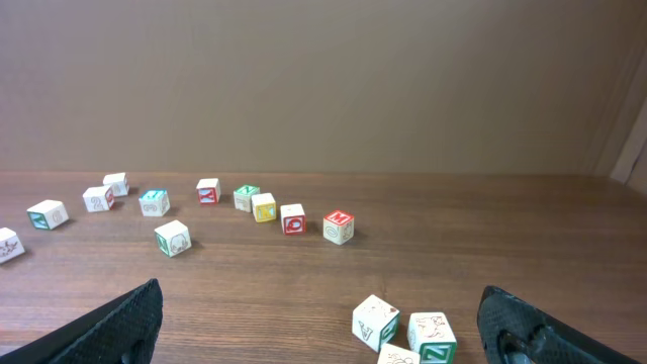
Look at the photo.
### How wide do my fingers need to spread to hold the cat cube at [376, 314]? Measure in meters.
0.042

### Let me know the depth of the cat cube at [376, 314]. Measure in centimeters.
28.9

